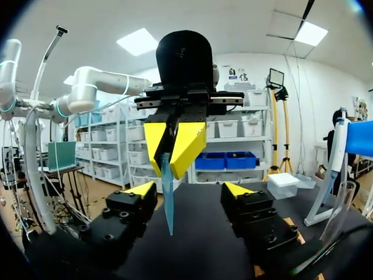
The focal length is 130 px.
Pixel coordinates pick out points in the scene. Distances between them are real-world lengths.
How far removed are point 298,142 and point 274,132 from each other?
3.294 feet

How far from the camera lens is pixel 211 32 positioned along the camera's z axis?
155.1 centimetres

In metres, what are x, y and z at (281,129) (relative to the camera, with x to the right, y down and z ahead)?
(1.687, -0.171, 1.882)

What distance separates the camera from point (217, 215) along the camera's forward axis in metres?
0.361

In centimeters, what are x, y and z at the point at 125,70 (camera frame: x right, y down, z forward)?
(-149.6, -166.9, 262.1)

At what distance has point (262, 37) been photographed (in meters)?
1.432

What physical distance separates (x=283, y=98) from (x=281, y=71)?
0.908 metres

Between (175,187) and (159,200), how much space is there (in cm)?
34.8

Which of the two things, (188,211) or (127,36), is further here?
(127,36)

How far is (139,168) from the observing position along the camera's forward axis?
2.540 metres

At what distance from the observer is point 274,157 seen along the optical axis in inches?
56.08

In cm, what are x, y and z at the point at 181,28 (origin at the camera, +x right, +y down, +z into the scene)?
(-8.1, -169.9, 149.5)

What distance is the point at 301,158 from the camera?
5.769ft

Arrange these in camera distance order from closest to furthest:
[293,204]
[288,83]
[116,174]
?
1. [293,204]
2. [288,83]
3. [116,174]

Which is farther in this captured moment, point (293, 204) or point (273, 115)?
point (273, 115)

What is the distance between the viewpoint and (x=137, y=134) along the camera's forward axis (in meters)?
2.088

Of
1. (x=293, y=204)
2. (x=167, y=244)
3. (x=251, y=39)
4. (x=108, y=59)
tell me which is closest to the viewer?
(x=167, y=244)

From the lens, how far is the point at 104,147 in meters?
2.884

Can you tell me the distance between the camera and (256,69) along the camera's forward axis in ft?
6.513

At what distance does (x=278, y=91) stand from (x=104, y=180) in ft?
12.382

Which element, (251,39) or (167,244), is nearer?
(167,244)

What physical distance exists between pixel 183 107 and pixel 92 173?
11.759ft

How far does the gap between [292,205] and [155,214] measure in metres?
0.469
